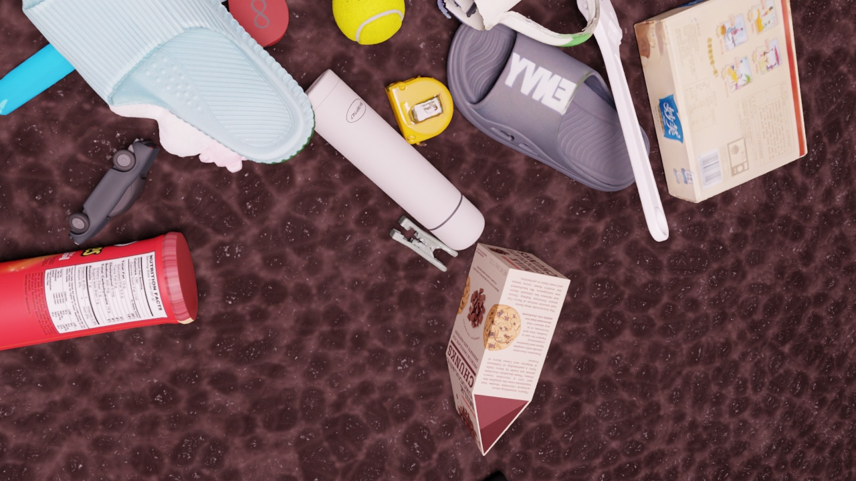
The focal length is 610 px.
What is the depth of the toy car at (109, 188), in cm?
55.8
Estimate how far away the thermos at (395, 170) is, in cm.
61.3
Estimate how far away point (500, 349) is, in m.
0.640
